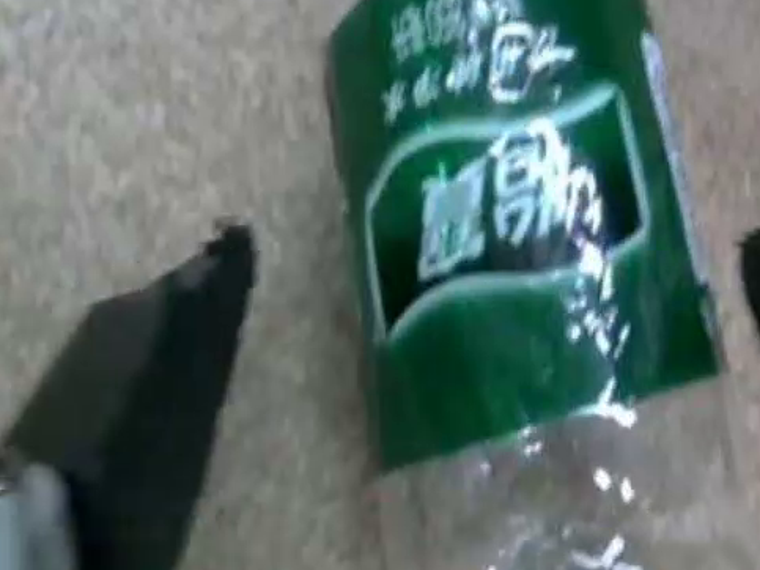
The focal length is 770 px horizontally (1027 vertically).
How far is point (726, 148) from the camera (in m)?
0.208
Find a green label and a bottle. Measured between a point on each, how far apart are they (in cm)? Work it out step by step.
Green label: at (534, 288), depth ≈ 11.2 cm
Bottle: at (545, 178), depth ≈ 11.3 cm
Offset in the image plane ≈ 1.2 cm
Depth offset = 11.3 − 11.2 = 0.1 cm
Distance = √(offset in the image plane² + depth offset²) = √(1.2² + 0.1²) = 1.2 cm
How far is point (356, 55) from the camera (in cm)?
12.5
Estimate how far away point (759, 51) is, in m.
0.228
